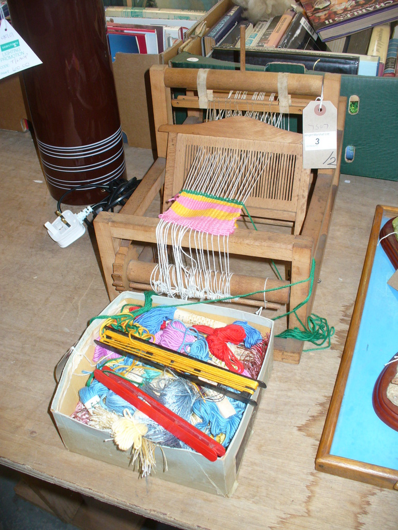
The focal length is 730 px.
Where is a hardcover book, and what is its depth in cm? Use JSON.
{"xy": [302, 59], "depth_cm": 120.4}
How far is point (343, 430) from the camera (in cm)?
89.5
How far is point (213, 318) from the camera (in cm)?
95.7
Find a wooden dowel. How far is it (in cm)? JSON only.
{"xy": [237, 283], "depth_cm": 94.1}
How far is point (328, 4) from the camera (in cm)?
133.4
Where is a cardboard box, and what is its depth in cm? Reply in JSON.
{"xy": [174, 458], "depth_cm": 81.2}
